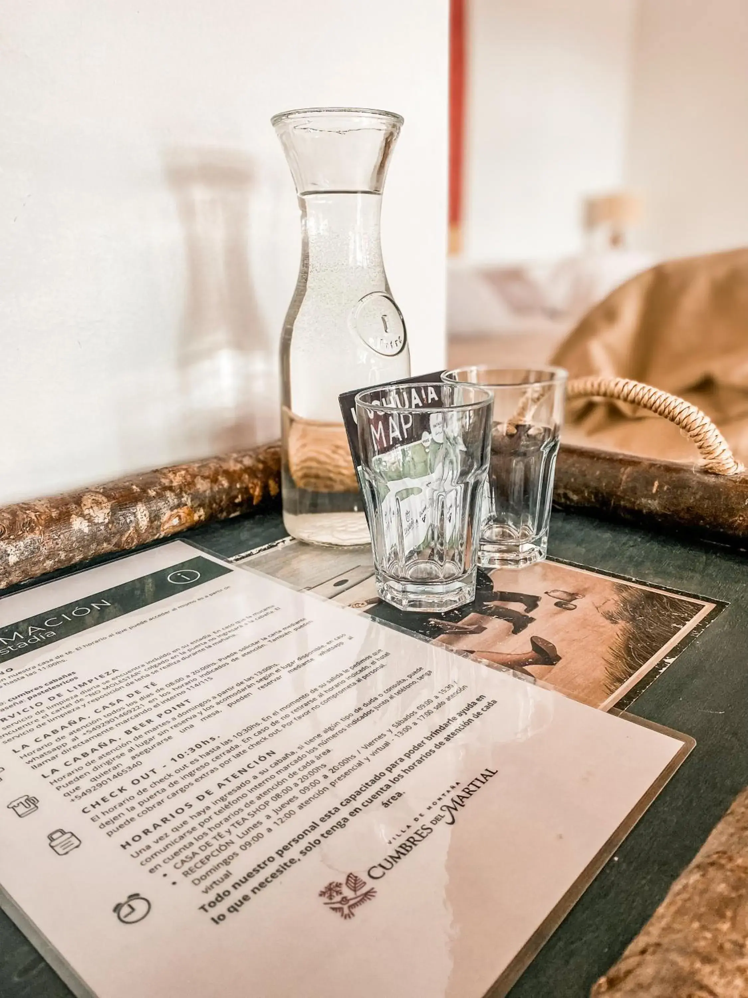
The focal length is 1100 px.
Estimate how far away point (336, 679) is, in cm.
51.4
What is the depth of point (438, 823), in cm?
43.2
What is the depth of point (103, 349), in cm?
69.4
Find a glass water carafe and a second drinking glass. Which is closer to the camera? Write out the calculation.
Glass water carafe: pixel (335, 311), depth ~ 65.8 cm
Second drinking glass: pixel (424, 488), depth ~ 59.4 cm
Depths: 59.4 < 65.8
Closer to the camera: second drinking glass
